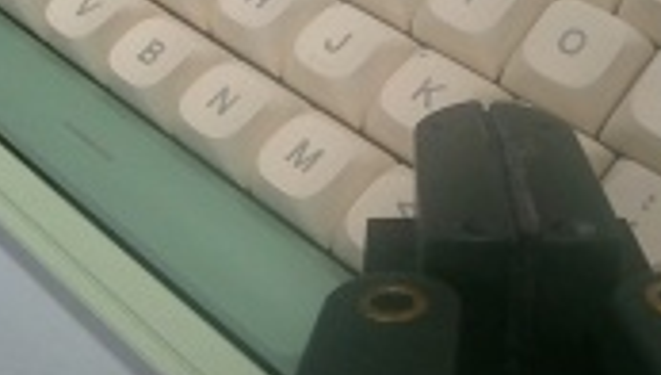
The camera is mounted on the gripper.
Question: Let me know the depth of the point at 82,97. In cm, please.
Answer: 15.1 cm

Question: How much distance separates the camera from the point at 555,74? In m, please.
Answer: 0.122 m

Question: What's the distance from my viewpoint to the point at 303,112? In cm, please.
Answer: 13.5 cm

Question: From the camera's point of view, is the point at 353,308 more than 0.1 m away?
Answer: nope

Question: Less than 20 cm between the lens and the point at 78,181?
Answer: yep

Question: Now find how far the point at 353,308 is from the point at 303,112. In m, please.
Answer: 0.065 m

